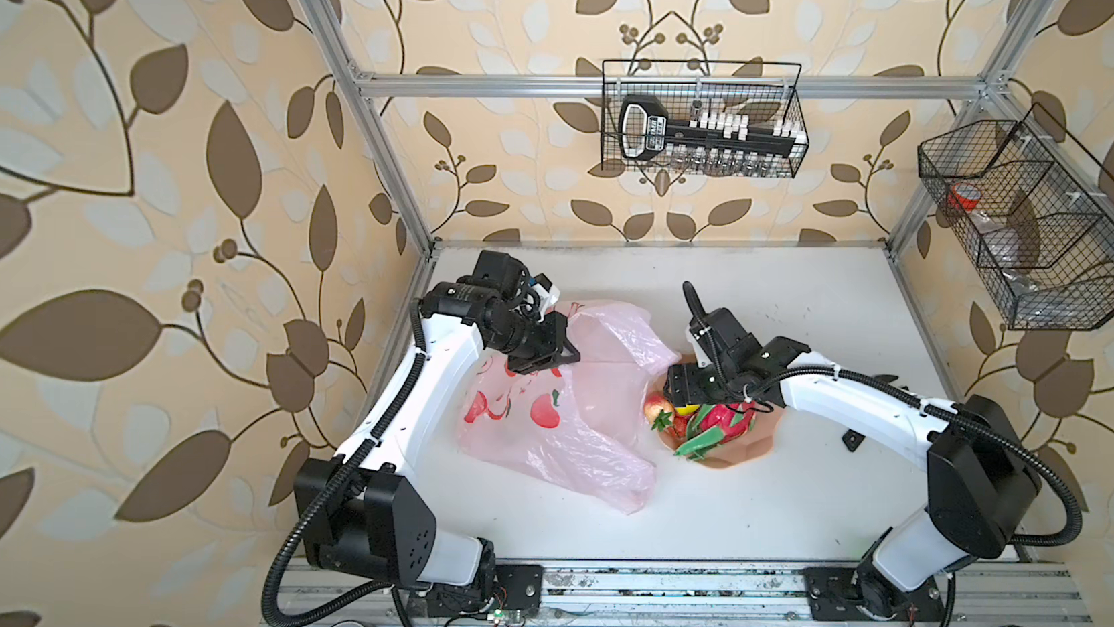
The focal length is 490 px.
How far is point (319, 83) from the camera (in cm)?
87.0
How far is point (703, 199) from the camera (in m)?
1.159
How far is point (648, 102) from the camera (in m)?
0.818
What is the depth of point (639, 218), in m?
1.208
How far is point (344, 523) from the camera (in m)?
0.448
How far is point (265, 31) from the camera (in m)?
0.742
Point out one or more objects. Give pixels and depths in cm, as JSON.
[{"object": "clear bottle with red cap", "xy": [1008, 245], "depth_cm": 80.2}, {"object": "black socket tool set", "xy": [706, 139], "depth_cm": 85.7}]
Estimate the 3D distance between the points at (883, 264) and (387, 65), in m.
1.158
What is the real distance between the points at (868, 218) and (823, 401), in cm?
79.7
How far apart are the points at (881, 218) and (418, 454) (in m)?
1.147
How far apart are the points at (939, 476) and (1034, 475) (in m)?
0.111
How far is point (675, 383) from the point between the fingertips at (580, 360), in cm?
15.6
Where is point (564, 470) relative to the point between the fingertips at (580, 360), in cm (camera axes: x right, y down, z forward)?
-2.2, 16.4, -2.9
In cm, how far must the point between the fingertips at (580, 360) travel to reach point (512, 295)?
17.6
